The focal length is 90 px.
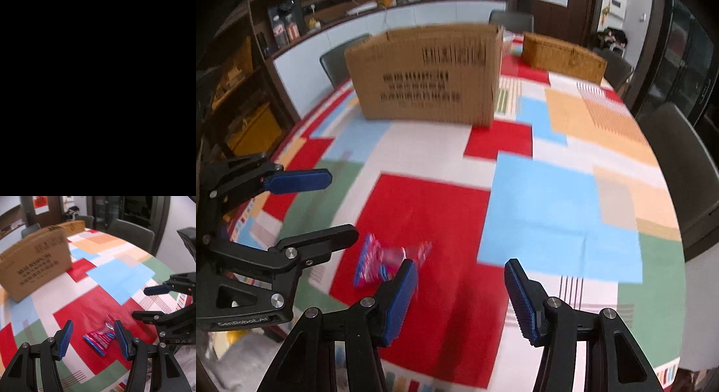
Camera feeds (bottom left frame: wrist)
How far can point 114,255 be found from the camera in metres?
0.366

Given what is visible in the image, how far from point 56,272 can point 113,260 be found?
21.6cm

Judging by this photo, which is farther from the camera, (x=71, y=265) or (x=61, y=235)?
(x=71, y=265)

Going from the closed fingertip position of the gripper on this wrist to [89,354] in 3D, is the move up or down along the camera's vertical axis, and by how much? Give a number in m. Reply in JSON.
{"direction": "down", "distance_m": 0.080}

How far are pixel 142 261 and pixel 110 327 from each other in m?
0.324

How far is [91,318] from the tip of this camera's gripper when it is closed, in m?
0.081

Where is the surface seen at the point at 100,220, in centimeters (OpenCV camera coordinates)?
(7.3, -151.9, 148.1)

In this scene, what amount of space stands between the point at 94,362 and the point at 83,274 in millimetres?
248

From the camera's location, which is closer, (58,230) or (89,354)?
(89,354)

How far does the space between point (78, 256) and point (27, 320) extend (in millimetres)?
307

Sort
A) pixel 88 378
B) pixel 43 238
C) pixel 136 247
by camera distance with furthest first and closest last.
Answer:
pixel 136 247 > pixel 43 238 > pixel 88 378

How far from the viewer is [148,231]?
0.434m

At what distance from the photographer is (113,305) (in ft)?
0.745

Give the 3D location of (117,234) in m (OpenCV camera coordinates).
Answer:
(0.153, -0.454, 0.594)

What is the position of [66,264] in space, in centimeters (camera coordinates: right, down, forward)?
(-10.1, -9.7, 27.6)

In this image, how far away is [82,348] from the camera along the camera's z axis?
0.166m

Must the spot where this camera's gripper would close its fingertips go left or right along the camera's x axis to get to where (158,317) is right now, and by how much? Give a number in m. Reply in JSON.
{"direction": "right", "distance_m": 0.079}

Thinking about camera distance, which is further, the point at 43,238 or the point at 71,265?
the point at 71,265

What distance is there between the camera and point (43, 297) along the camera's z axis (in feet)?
0.778

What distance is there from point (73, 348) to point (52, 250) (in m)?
0.248

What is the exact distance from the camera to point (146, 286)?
0.269m

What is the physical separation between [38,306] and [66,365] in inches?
6.72

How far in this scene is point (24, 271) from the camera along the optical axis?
0.183 metres

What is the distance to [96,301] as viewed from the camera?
0.234 metres

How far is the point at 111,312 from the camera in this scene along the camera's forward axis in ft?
0.710

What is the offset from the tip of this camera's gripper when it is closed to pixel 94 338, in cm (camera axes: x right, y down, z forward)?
(0.1, 4.3, 3.5)

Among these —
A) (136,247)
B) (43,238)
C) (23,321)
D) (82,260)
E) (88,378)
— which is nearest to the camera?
(88,378)
